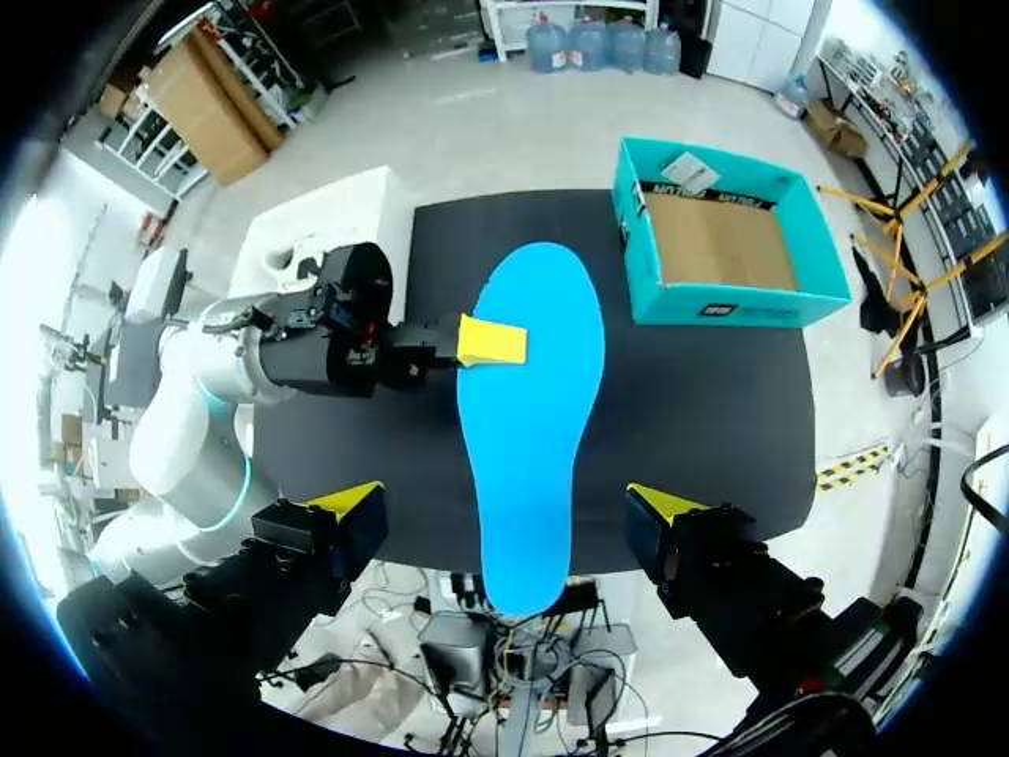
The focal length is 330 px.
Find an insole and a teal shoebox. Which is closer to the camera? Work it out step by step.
Insole: pixel (524, 413), depth ~ 19.2 cm
Teal shoebox: pixel (722, 229), depth ~ 52.3 cm
Comparison: 19.2 < 52.3
Closer to the camera: insole
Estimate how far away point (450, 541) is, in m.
0.501
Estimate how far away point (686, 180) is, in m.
0.496
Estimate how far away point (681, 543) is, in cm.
6.7
